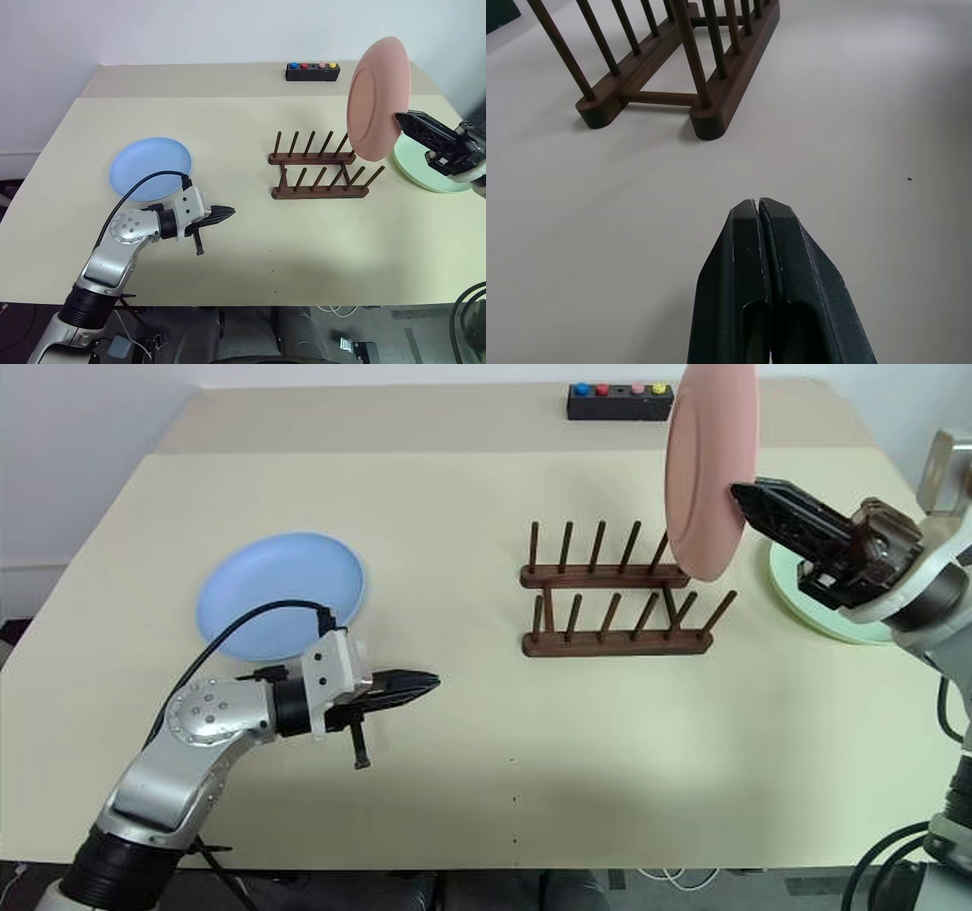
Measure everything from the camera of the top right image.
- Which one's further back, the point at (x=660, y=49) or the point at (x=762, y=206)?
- the point at (x=660, y=49)
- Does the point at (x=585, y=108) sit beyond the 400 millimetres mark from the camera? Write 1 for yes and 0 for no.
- 0
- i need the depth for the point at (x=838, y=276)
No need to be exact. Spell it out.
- sixty-six millimetres
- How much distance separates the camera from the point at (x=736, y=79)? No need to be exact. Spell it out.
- two hundred twenty-three millimetres
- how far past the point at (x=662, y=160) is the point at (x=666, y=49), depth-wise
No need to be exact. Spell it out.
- one hundred millimetres
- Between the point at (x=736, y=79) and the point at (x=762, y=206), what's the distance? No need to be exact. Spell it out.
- one hundred fifty-eight millimetres
